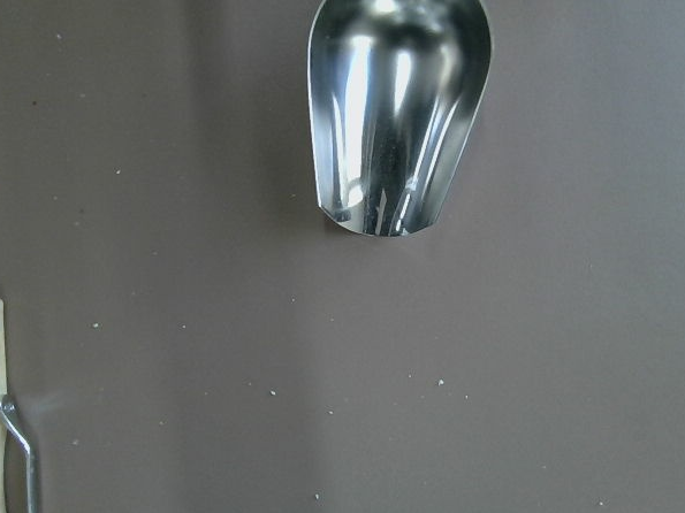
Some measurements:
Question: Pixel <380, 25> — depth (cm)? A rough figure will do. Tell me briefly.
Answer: Pixel <380, 25> has a depth from the camera of 29 cm.

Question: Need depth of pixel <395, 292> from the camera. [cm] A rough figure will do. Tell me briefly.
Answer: From the lens, pixel <395, 292> is about 32 cm away.

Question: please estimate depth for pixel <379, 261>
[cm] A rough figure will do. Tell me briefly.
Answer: The distance between the lens and pixel <379, 261> is 32 cm.

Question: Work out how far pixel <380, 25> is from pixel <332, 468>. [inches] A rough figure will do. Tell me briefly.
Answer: Taking depth into account, pixel <380, 25> and pixel <332, 468> are 10 in apart.

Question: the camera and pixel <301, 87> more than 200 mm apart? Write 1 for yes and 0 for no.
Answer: 1

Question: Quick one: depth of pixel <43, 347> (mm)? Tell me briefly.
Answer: Pixel <43, 347> appears at a camera distance of 336 mm.

